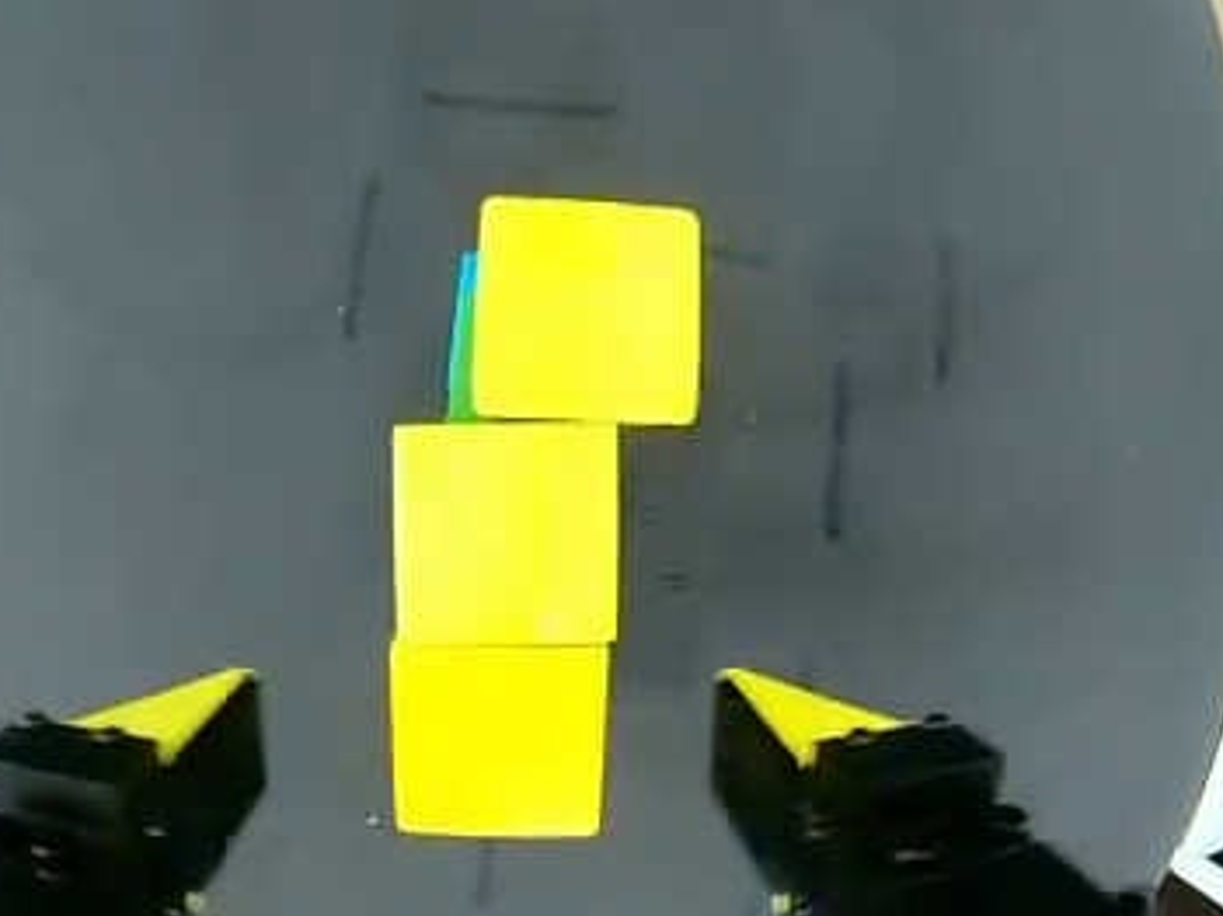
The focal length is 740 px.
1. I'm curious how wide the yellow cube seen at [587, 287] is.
0.030 m
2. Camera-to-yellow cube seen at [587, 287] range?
0.097 m
